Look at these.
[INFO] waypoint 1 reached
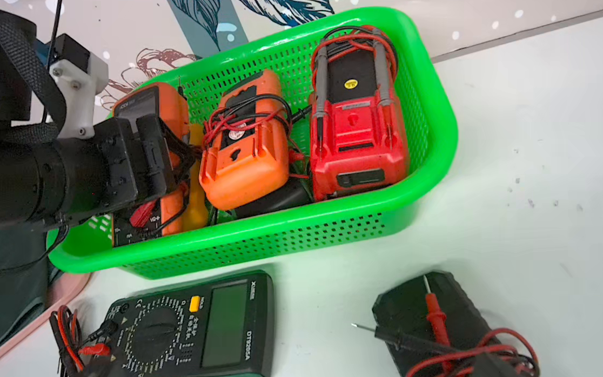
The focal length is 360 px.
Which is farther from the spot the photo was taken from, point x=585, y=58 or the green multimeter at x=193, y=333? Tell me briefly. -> Point x=585, y=58, by depth.
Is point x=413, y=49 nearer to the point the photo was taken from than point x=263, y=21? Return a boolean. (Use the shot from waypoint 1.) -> True
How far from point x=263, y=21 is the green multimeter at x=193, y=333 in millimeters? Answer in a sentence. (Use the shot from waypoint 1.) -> They're about 382 millimeters apart.
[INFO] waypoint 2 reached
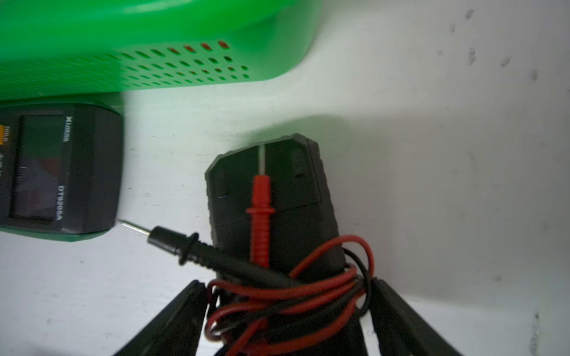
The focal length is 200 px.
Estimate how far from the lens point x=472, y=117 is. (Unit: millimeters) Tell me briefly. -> Close to 117 millimeters.
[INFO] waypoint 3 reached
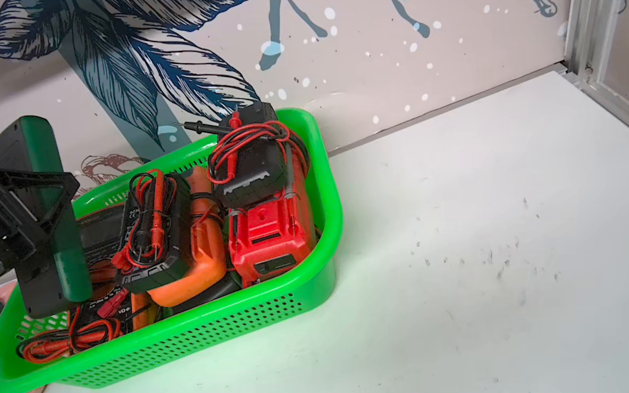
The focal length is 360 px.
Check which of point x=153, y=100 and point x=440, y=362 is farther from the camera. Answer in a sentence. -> Point x=153, y=100 is the farther one.
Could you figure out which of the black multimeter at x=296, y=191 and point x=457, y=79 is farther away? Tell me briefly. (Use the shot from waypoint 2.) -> Farther: point x=457, y=79
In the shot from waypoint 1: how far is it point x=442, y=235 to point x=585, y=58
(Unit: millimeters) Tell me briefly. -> Around 262 millimeters, point to point.
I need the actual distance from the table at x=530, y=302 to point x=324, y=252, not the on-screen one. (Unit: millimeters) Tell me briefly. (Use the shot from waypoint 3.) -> ~184 millimeters
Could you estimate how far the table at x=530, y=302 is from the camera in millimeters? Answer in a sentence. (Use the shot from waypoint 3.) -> I'd say 299 millimeters.
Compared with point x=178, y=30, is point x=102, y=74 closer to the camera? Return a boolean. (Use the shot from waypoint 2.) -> False
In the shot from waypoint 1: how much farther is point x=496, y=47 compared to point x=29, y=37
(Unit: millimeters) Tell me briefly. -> Looks like 236 millimeters.
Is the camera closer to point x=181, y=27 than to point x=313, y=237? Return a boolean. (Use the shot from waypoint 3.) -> False
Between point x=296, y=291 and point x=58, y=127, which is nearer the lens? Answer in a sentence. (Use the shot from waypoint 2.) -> Point x=296, y=291 sits closer.
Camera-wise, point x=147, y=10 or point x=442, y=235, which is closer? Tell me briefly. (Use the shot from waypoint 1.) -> Looks like point x=442, y=235.
